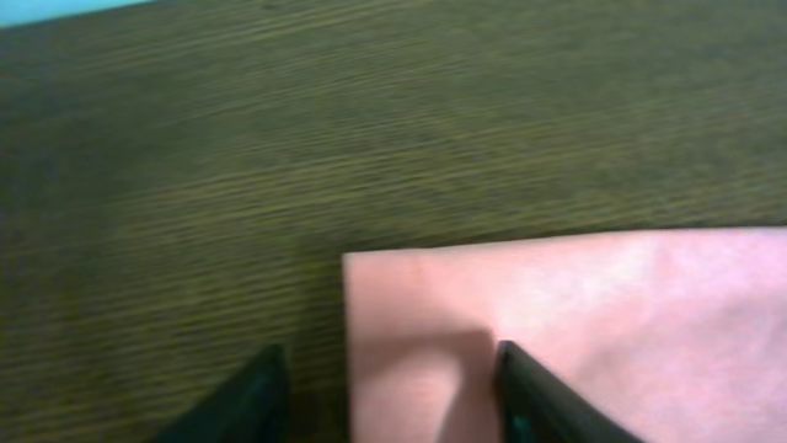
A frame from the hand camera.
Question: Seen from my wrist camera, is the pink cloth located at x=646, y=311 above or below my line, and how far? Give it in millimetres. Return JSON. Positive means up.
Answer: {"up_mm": 5}

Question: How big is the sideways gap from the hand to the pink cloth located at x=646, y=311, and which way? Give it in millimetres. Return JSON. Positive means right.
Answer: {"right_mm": 67}

